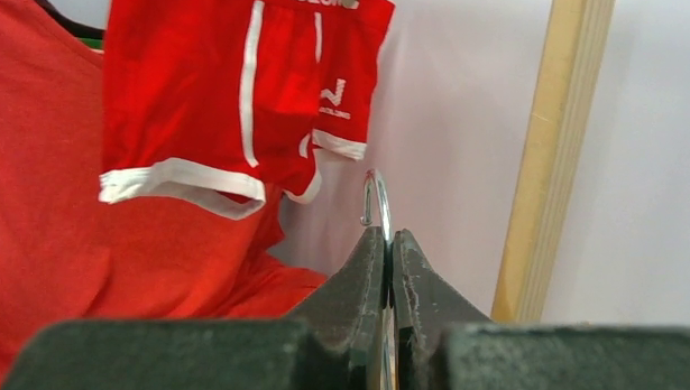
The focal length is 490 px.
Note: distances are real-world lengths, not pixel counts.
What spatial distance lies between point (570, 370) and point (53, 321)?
551 millimetres

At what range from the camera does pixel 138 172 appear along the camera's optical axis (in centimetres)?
30.8

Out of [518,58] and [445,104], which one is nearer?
[518,58]

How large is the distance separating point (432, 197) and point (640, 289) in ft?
0.822

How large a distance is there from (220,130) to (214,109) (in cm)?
2.0

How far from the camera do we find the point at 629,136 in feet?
1.470

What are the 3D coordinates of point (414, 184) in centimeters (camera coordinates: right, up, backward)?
(8.9, 1.4, -61.4)

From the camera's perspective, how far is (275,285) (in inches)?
26.40

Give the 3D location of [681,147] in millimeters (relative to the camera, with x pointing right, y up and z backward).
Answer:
(314, 44, -423)

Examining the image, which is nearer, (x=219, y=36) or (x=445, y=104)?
(x=219, y=36)

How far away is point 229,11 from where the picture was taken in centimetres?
36.7

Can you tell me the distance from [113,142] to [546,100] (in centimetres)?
25.2

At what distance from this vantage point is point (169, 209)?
573 millimetres

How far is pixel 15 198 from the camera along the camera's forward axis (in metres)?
0.459

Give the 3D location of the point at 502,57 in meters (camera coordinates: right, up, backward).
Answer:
(0.171, 0.149, -0.510)

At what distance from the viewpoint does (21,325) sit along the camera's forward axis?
47.5cm

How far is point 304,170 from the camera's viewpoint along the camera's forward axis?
1.617 ft

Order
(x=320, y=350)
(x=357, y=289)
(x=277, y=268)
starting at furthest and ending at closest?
(x=277, y=268) → (x=357, y=289) → (x=320, y=350)

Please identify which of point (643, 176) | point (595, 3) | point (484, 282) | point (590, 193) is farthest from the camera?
point (484, 282)

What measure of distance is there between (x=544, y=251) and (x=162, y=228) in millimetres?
436

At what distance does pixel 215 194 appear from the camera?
1.399 feet

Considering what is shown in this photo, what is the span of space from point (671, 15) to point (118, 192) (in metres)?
0.468

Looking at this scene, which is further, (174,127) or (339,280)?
(174,127)
